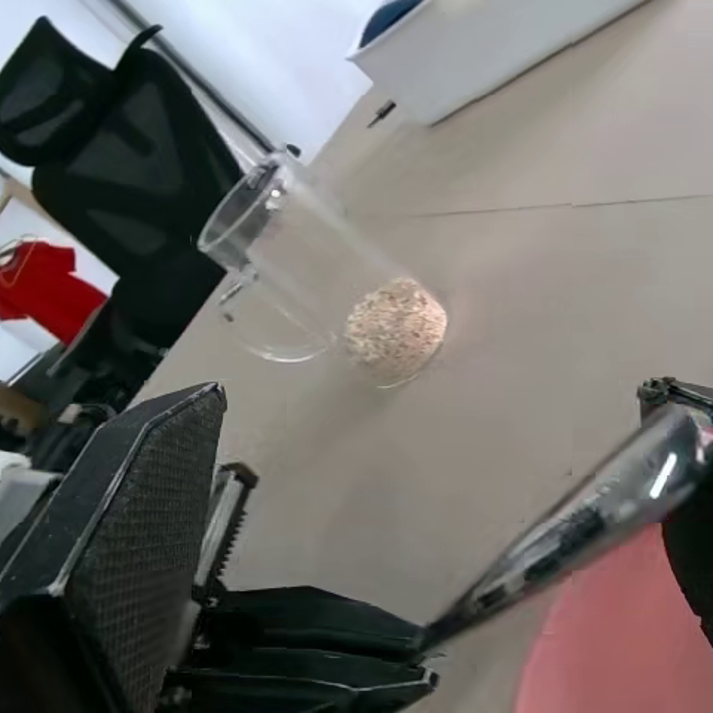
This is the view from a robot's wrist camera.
i wonder if the oatmeal at column 394, row 323 is wider than 1 inch
Yes or no?
Yes
Please identify which of the spoon at column 591, row 505 and the oatmeal at column 394, row 323 is nearest the camera.
spoon
